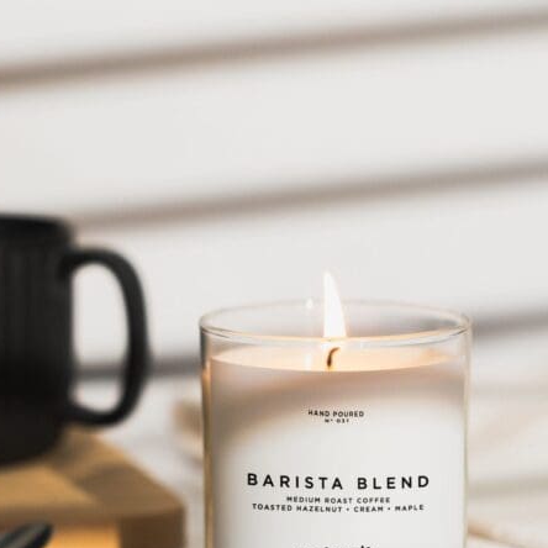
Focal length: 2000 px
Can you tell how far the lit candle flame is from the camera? 58.2 centimeters
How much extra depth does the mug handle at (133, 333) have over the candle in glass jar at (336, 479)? 19.0 centimeters
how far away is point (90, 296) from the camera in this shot 90.7 centimeters
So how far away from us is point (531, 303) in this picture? 93.6 centimeters
